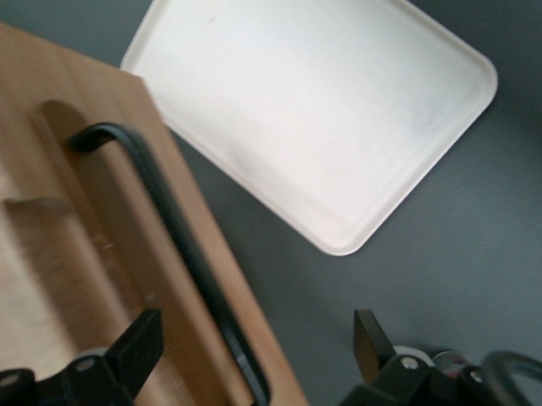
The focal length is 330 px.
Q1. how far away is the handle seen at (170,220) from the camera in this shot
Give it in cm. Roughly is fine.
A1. 15 centimetres

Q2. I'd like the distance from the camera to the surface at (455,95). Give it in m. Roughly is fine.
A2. 0.34 metres

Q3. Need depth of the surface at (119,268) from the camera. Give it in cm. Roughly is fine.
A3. 16 centimetres

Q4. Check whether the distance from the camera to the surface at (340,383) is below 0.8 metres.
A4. Yes

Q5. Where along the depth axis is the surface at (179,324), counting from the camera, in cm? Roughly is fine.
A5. 17 centimetres

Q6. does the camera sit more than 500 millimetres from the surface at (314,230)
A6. No

